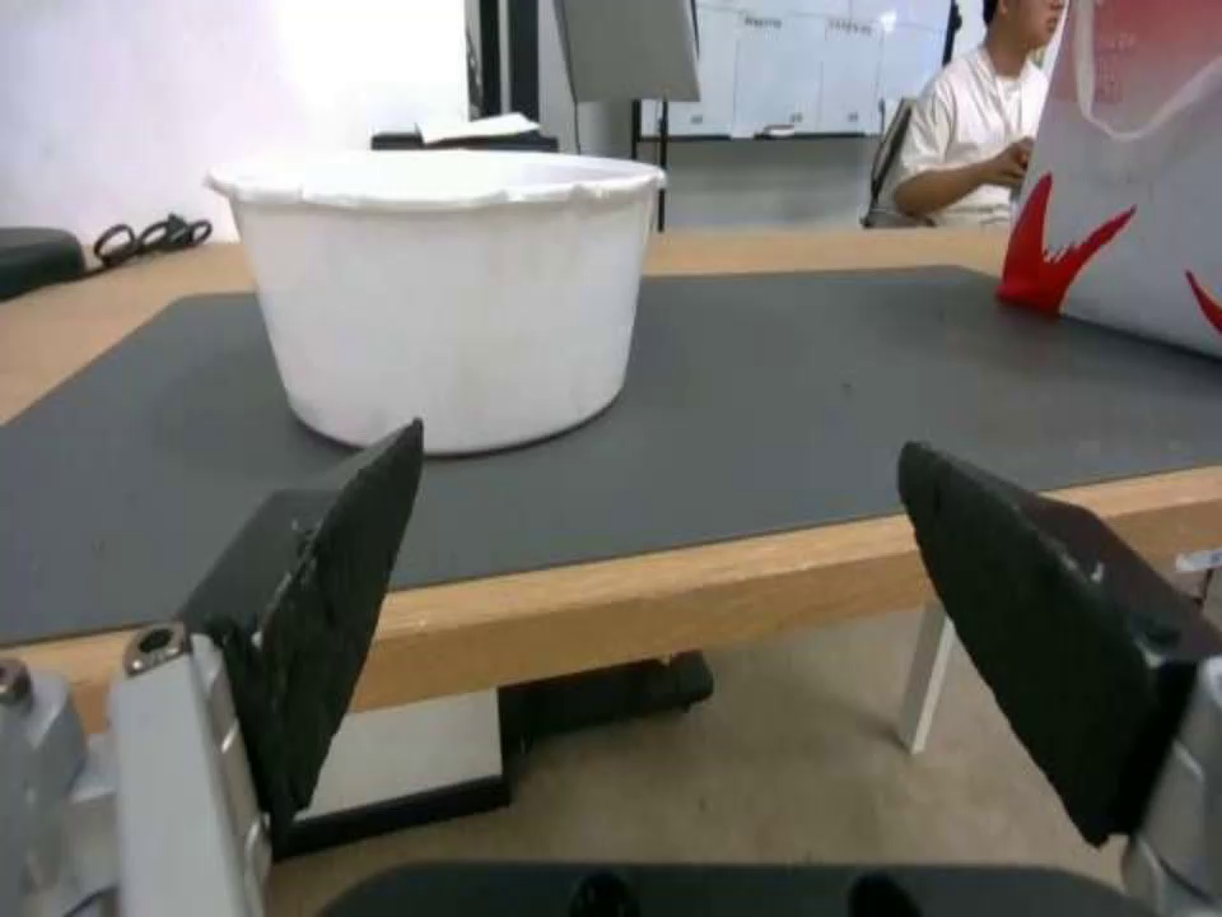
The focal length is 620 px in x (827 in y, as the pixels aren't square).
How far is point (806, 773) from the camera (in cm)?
117.2
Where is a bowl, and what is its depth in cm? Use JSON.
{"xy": [439, 301], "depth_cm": 26.6}
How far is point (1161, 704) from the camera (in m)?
0.072
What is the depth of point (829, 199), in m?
3.304
